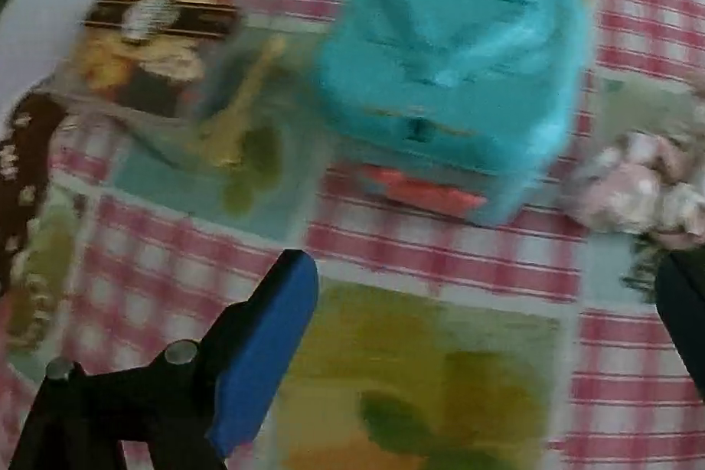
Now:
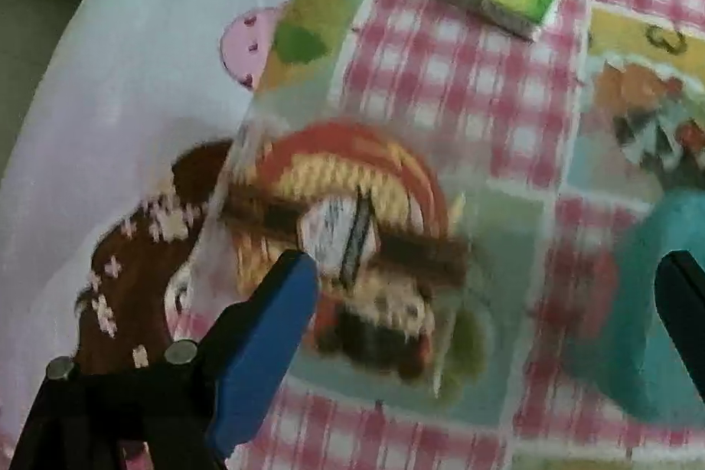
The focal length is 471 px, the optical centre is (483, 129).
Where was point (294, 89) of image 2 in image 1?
out of view
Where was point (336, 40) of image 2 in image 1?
out of view
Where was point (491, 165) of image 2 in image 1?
[311, 13]
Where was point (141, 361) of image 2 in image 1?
[28, 197]
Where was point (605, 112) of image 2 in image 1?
out of view
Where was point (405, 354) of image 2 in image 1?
[171, 98]
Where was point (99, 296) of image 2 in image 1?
[9, 145]
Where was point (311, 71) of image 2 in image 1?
out of view
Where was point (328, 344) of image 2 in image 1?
[122, 96]
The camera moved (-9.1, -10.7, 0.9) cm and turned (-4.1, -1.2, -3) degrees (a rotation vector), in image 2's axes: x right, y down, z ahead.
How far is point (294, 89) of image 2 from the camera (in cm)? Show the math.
In image 1: out of view, so can't triangulate
Depth ≈ 24.1 cm
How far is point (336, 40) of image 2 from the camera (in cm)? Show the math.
In image 1: out of view, so can't triangulate
Depth ≈ 25.2 cm
